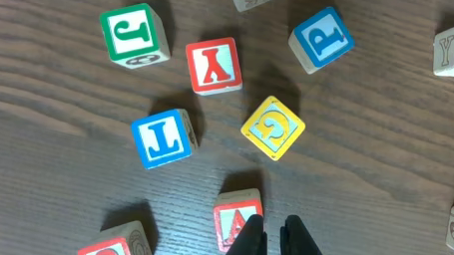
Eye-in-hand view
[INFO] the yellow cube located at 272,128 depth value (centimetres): 20.0
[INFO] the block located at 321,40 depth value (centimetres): 20.2
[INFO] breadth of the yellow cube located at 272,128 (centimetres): 3.0
